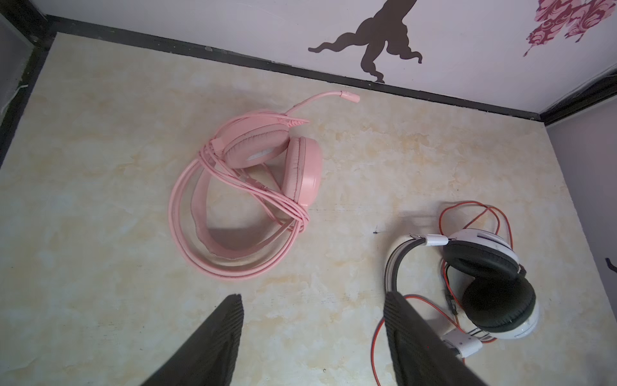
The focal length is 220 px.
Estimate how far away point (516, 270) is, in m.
0.321
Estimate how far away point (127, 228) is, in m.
0.294
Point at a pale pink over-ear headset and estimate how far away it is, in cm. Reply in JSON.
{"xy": [251, 138], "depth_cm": 27.5}
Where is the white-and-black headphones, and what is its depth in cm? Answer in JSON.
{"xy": [498, 300], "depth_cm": 32.9}
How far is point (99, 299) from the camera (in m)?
0.266
